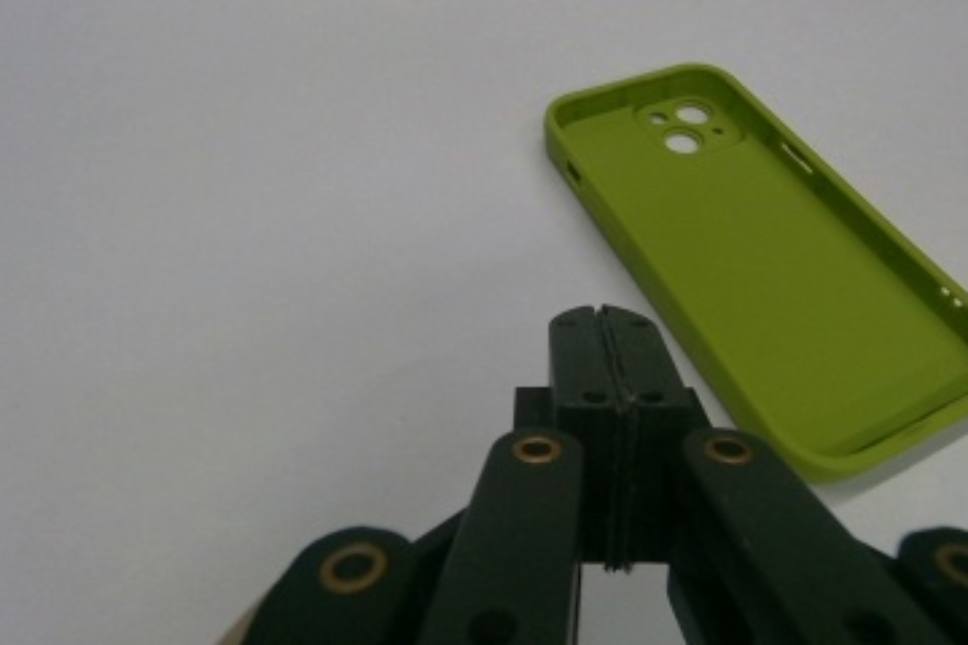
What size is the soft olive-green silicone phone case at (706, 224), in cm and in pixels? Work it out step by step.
Real span ~ 15.3 cm
Edges: (567, 97), (932, 431)
Apparent span = sqrt((932 - 567)**2 + (431 - 97)**2) = 495 px
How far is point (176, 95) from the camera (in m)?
0.228
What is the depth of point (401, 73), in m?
0.237
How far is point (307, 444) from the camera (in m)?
0.145
